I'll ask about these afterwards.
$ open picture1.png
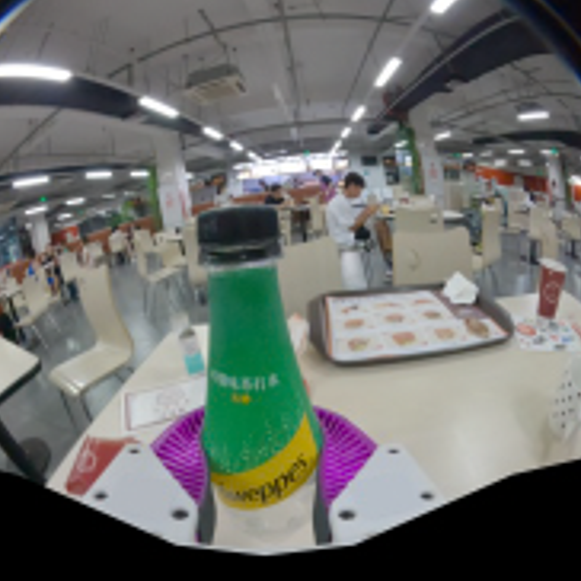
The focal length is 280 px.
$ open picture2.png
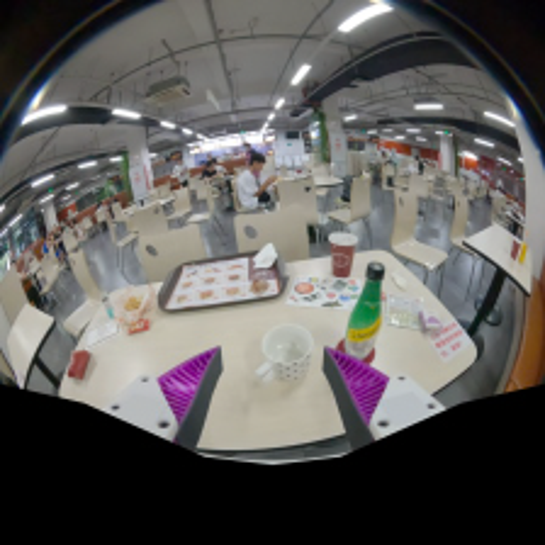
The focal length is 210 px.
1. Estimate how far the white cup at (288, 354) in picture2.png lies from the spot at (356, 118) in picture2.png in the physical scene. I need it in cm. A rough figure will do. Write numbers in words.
eight hundred forty-six centimetres
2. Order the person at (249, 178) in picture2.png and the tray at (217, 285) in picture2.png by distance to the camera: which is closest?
the tray
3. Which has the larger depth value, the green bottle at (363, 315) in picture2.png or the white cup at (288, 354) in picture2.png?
the white cup
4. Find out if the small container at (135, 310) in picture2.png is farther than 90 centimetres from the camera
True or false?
false
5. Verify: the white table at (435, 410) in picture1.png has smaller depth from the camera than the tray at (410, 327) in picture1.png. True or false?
true
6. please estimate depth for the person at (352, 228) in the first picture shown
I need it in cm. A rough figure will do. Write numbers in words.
two hundred forty-four centimetres
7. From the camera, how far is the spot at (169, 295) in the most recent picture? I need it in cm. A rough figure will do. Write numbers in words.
sixty-five centimetres
